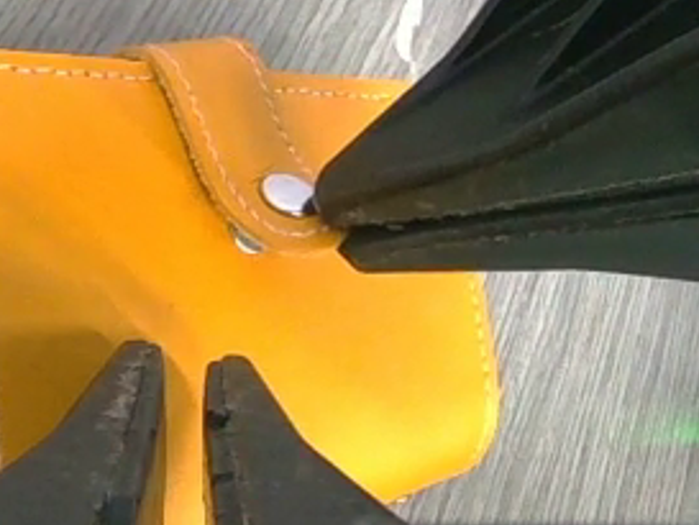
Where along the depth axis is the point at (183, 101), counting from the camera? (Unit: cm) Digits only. 15.8
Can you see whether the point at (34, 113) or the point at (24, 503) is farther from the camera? point at (34, 113)
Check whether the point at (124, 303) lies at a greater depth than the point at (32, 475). yep
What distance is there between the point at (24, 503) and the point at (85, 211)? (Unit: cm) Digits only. 6.3
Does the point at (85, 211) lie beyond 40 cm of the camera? nope
